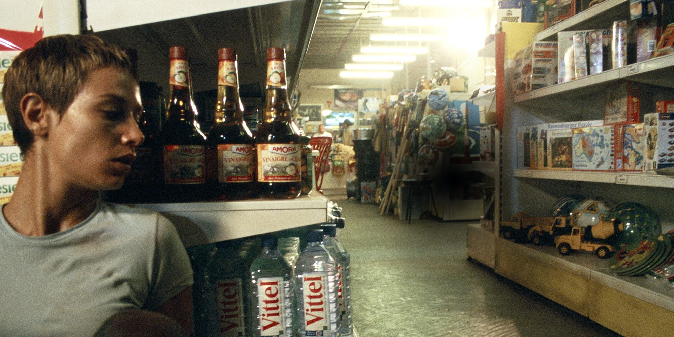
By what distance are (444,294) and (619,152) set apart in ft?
4.85

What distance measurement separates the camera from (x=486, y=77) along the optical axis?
316 inches

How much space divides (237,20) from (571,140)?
92.2 inches

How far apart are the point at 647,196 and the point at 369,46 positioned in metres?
8.18

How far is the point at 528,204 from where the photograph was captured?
3.53 metres

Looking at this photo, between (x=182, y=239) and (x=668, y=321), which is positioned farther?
(x=668, y=321)

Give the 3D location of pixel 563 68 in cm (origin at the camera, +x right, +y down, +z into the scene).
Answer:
(151, -67, 288)

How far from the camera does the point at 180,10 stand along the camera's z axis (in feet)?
2.94

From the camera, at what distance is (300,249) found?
1479 millimetres

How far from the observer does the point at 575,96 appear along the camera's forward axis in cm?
335

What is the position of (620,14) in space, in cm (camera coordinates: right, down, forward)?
(174, -94, 263)

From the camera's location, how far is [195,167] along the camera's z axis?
3.34 ft

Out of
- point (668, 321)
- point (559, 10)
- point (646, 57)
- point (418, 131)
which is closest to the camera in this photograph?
point (668, 321)

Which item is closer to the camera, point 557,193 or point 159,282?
point 159,282

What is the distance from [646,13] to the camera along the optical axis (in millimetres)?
2152

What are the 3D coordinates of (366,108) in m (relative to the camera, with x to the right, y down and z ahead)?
(0.84, -1.73, 12.32)

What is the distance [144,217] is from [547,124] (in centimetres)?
294

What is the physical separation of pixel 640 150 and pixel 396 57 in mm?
7672

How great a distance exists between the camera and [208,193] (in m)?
1.08

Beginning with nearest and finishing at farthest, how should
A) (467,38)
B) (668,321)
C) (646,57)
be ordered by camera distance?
(668,321)
(646,57)
(467,38)

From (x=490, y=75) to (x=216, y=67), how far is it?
6.84 m

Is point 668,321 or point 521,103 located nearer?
point 668,321

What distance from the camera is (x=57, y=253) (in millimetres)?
778
